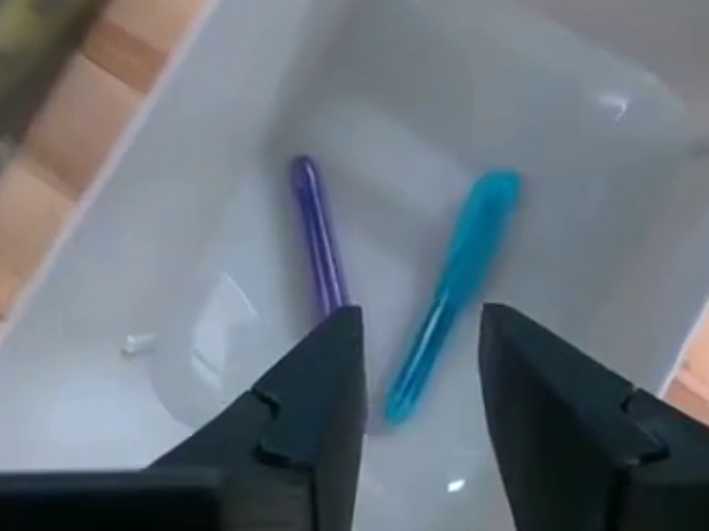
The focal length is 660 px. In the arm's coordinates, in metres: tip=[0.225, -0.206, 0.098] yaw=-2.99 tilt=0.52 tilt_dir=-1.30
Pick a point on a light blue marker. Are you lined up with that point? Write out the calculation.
Light blue marker: pixel (453, 291)
Where the gripper would land: (421, 325)
Error right in the picture: about 0.011 m
Error up in the picture: about 0.011 m
Picture right, in the arm's axes = (cos(yaw), sin(yaw)) = (cos(-2.99), sin(-2.99)) = (-0.989, -0.151)
Picture up, in the arm's axes = (-sin(yaw), cos(yaw)) = (0.151, -0.989)
Move = error right * picture right + error up * picture up = 0.011 * (-0.989, -0.151) + 0.011 * (0.151, -0.989) = (-0.009, -0.013) m
Target = tip + move = (0.225, -0.206) + (-0.009, -0.013) = (0.216, -0.219) m
Length of the move = sqrt((-0.009)^2 + (-0.013)^2) = 0.016 m
Lined up (within 0.02 m)? 0.016 < 0.02, so yes
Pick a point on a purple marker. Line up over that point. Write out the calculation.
Purple marker: pixel (312, 239)
Where the gripper would land: (421, 325)
Error right in the picture: about -0.035 m
Error up in the picture: about 0.028 m
Picture right, in the arm's axes = (cos(yaw), sin(yaw)) = (cos(-2.99), sin(-2.99)) = (-0.989, -0.151)
Picture up, in the arm's axes = (-sin(yaw), cos(yaw)) = (0.151, -0.989)
Move = error right * picture right + error up * picture up = -0.035 * (-0.989, -0.151) + 0.028 * (0.151, -0.989) = (0.039, -0.022) m
Target = tip + move = (0.225, -0.206) + (0.039, -0.022) = (0.264, -0.228) m
Length of the move = sqrt(0.039^2 + (-0.022)^2) = 0.045 m
Lined up before moving (within 0.02 m)? 0.045 >= 0.02, so no
